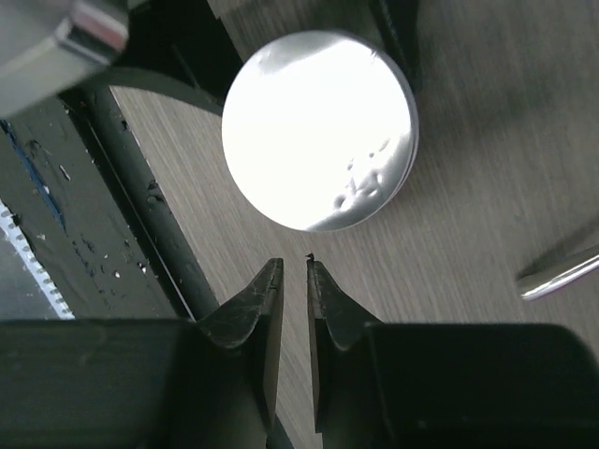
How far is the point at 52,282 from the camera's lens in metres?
0.321

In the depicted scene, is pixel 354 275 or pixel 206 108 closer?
pixel 206 108

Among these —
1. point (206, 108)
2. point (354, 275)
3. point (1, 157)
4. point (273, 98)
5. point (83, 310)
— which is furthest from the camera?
point (83, 310)

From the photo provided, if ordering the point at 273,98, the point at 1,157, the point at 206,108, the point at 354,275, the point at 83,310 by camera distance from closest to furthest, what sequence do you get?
the point at 273,98, the point at 206,108, the point at 354,275, the point at 1,157, the point at 83,310

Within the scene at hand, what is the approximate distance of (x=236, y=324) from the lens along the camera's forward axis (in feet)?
0.267

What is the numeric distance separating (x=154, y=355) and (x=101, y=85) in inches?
5.34

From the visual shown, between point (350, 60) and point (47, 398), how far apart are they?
13.5cm

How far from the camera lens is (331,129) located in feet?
0.475

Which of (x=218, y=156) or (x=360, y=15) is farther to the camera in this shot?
(x=218, y=156)

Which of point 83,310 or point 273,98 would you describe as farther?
point 83,310

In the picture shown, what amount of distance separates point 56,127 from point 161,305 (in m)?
0.156

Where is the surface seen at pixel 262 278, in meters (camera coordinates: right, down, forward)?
(-0.013, 0.018, 0.121)

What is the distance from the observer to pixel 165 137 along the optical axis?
244 mm

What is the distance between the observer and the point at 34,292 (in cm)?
33.3

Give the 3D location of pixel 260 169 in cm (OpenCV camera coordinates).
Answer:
(-1.7, -2.4, 15.9)

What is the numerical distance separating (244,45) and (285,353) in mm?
217

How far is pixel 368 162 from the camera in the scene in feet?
0.476

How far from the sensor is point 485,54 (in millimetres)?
180

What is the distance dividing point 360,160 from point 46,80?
10.8 cm

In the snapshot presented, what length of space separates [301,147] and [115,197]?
191 millimetres

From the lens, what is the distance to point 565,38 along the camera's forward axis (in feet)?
0.557

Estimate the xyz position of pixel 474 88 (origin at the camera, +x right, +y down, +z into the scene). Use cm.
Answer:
(8.9, -7.0, 18.7)

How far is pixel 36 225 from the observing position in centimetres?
30.1
